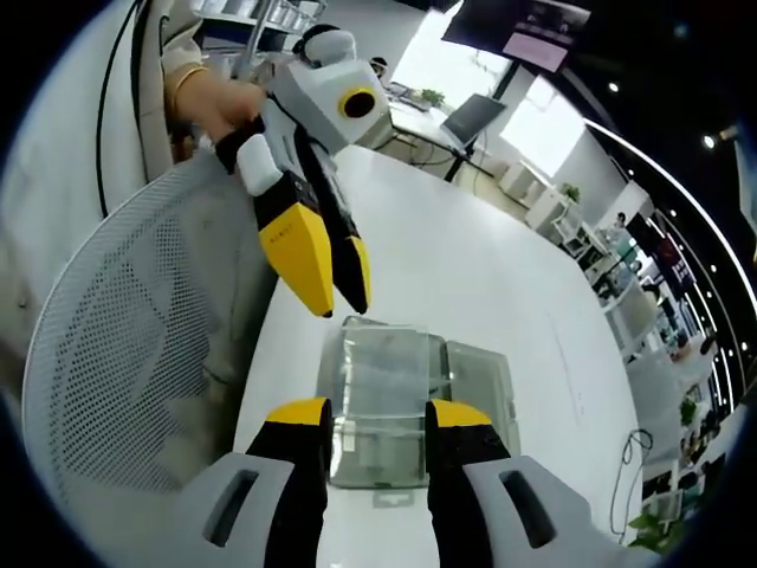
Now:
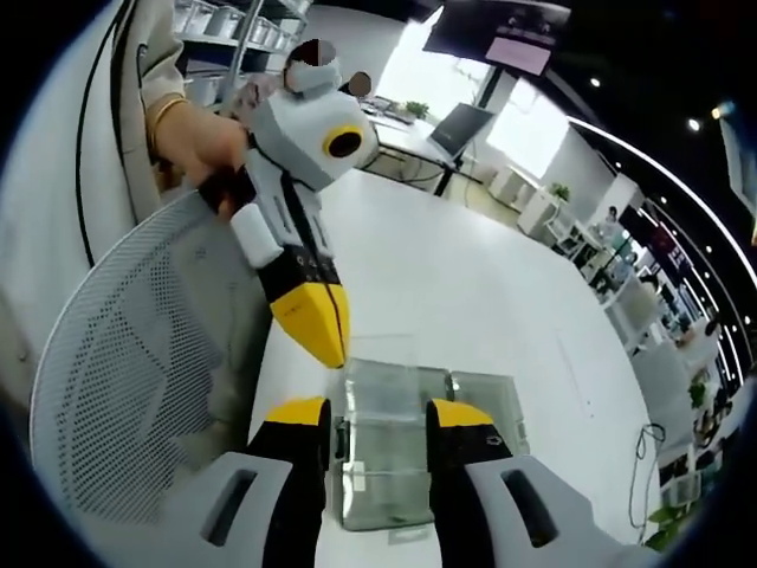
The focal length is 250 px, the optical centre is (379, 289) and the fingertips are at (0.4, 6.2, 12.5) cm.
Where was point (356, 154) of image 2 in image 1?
[370, 116]
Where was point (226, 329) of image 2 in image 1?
[228, 296]
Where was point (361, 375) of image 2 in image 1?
[359, 335]
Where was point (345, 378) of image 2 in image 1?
[344, 337]
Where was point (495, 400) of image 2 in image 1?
[487, 377]
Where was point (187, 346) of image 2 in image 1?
[188, 307]
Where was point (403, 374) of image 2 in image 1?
[400, 337]
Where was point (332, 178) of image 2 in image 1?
[346, 140]
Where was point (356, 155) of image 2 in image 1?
[370, 117]
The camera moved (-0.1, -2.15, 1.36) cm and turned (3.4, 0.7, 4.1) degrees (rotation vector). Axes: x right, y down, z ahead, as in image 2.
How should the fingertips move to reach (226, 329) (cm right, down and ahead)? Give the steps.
Same point in image 1: (228, 296)
Lens distortion: too large to triangulate
Estimated depth ≈ 22.6 cm
Right of the camera ≈ -16.1 cm
Down from the camera ≈ 4.2 cm
Offset = (right, down, depth) - fingertips = (-16.1, 4.2, 22.6) - (0.4, 6.2, 12.5) = (-16.5, -2.0, 10.1) cm
Would the fingertips close on that exact spot? no
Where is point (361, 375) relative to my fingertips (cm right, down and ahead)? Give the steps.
Same point in image 1: (359, 335)
Lens distortion: too large to triangulate
Estimated depth ≈ 22.0 cm
Right of the camera ≈ -1.7 cm
Down from the camera ≈ 7.9 cm
Offset = (right, down, depth) - fingertips = (-1.7, 7.9, 22.0) - (0.4, 6.2, 12.5) = (-2.1, 1.7, 9.5) cm
Would the fingertips close on that exact spot? no
